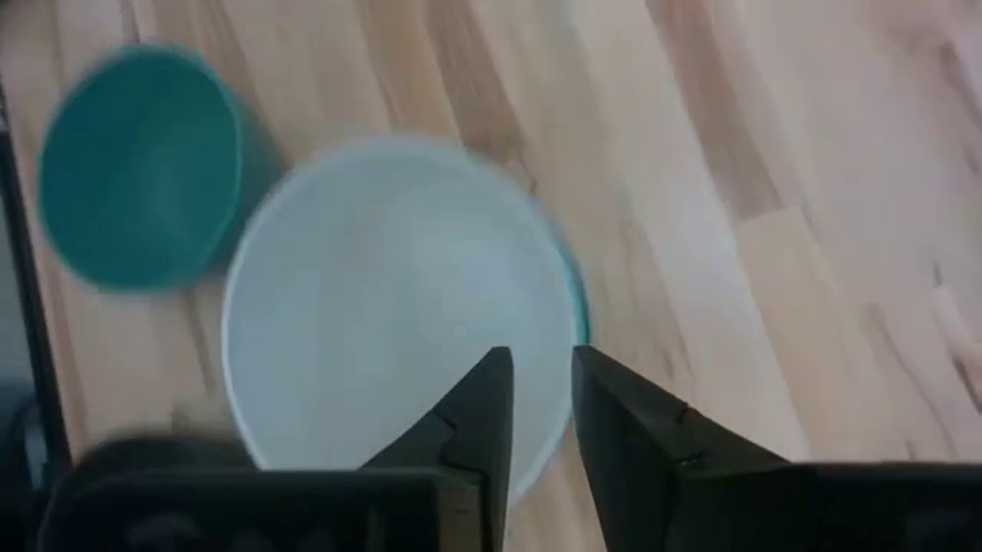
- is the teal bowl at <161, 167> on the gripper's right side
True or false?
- false
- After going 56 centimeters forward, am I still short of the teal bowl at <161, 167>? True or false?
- false
